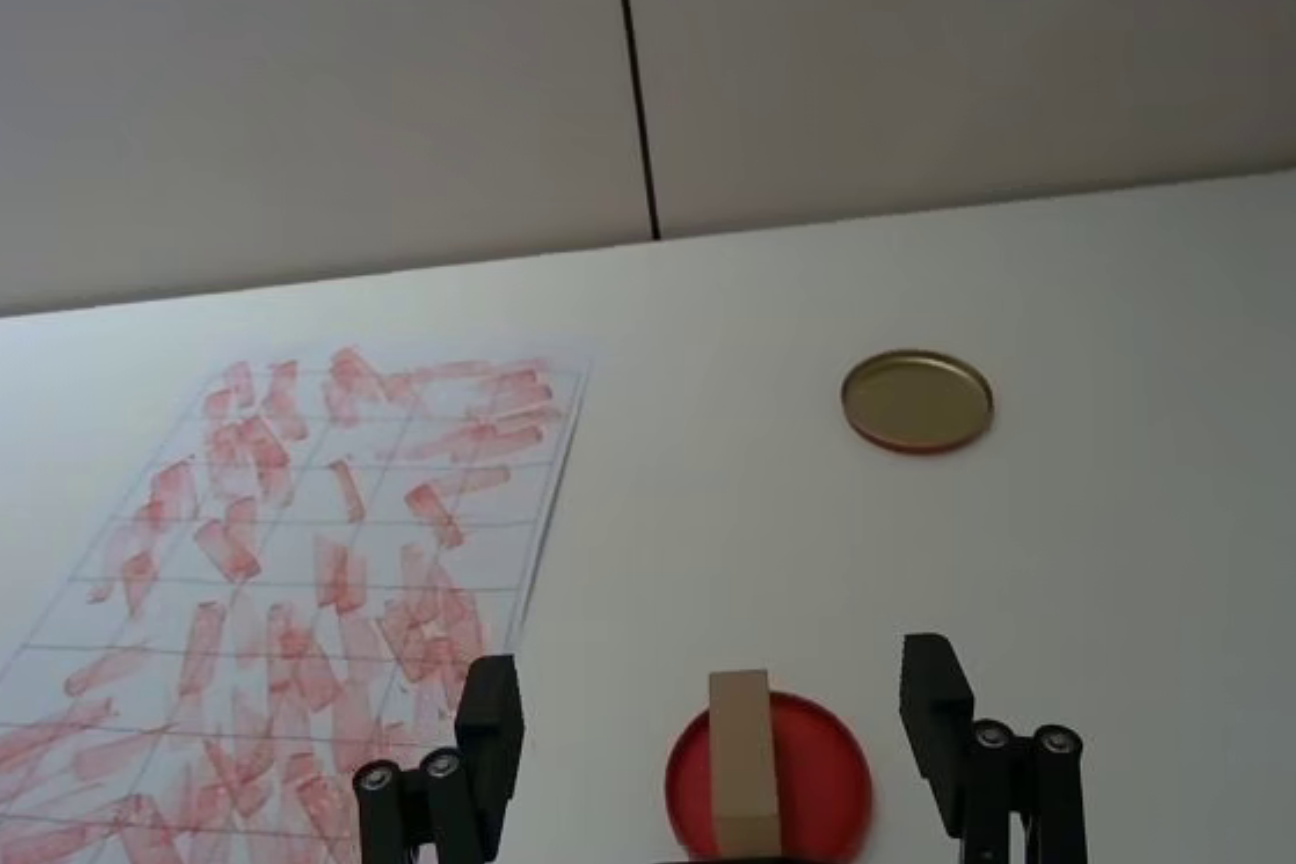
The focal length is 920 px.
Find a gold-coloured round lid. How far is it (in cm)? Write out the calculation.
Pixel: (916, 399)
Endpoints: (842, 403), (993, 403)
Size in the image = 993 − 842 = 151 px
Physical size ≈ 6.4 cm
Distance from the camera = focal length × physical size / size in the image = 920 × 6.4 / 151 = 39.0 cm
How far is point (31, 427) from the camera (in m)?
0.444
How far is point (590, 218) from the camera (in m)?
0.516
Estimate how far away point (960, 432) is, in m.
0.385
